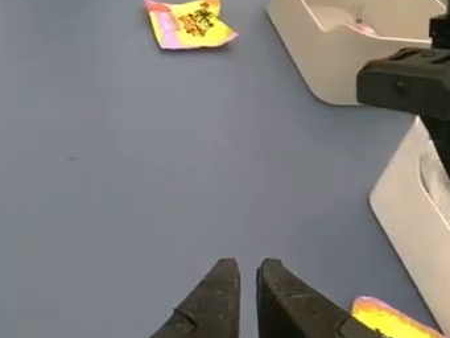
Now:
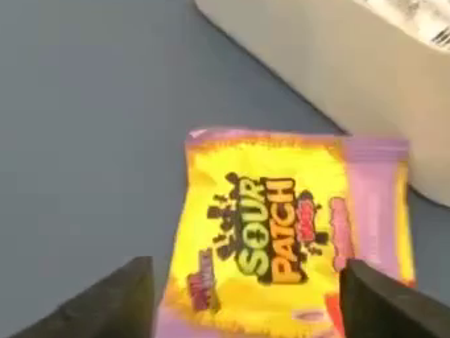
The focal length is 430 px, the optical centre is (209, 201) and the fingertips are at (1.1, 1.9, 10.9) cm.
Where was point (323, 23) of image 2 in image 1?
[446, 262]
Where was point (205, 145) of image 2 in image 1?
[365, 306]
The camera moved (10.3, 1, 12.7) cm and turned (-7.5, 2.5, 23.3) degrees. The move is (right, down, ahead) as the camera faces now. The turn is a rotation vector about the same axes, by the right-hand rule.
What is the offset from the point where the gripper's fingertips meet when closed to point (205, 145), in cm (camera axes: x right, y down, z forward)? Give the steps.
In image 1: (365, 306)
Lens distortion: small
Without the rotation = (365, 306) rotated by (7.5, -2.5, -23.3) degrees = (359, 184)
Shift in x = 359 - 205 = 154 px
Pixels from centre = 359 - 209 = 150 px
Depth = (focal length * move right - pixels from centre * move ahead) / shift = (430 * 10.3 - 150 * 12.7) / 154 = (4429 - 1905) / 154 = 2524 / 154 = 16.4 cm
Right of the camera = (x - centre x) * depth / focal length = (205 - 209) * 16.4 / 430 = -0.2 cm
Down from the camera = (y - centre y) * depth / focal length = (145 - 201) * 16.4 / 430 = -2.1 cm
Offset = (right, down, depth) - fingertips = (-0.2, -2.1, 16.4) - (1.1, 1.9, 10.9) = (-1.3, -4.0, 5.5) cm
Between the fingers? no
